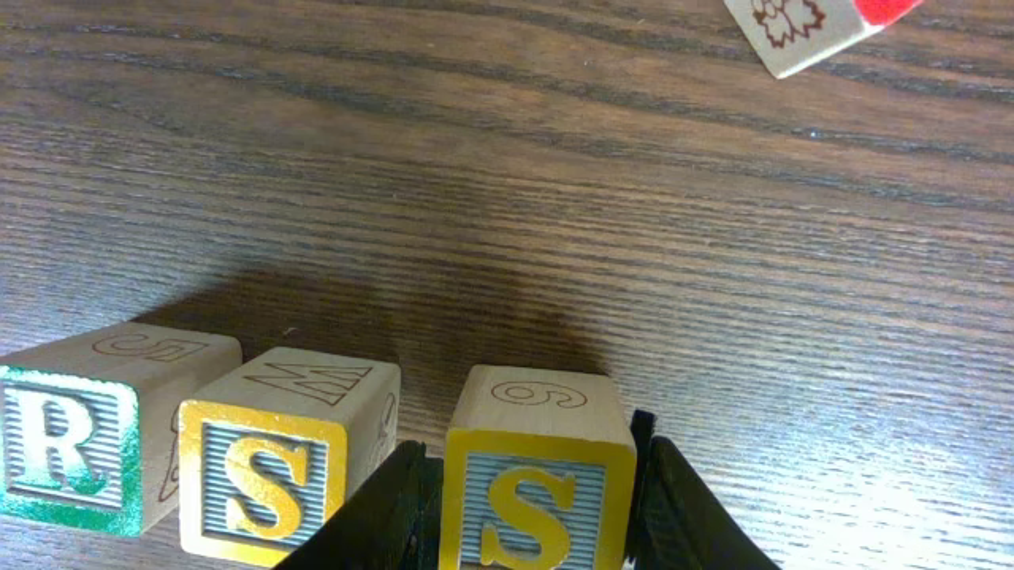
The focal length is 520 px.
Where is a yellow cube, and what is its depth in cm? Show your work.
Location: (541, 461)
Edges: (446, 466), (634, 478)
Span in pixels = √((634 - 446)² + (478 - 466)²) = 188 px
Actual span ≈ 2.9 cm
Depth = focal length · actual span / span in pixels = 520 · 2.9 / 188 = 8.0 cm
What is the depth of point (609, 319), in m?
0.108
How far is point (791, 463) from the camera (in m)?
0.110
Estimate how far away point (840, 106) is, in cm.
9.7
